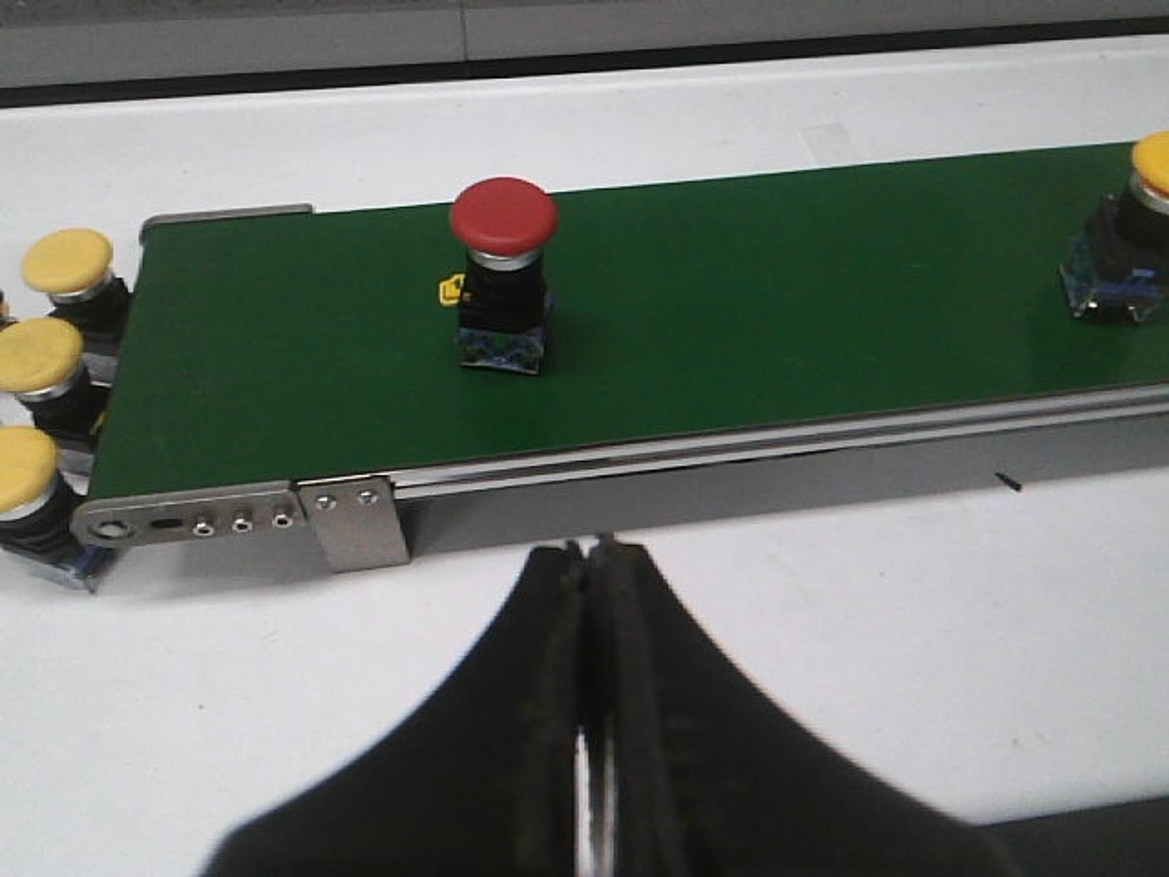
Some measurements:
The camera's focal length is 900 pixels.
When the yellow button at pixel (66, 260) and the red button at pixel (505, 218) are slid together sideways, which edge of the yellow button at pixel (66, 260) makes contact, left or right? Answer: right
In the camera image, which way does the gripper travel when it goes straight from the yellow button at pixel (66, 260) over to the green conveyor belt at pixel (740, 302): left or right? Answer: right
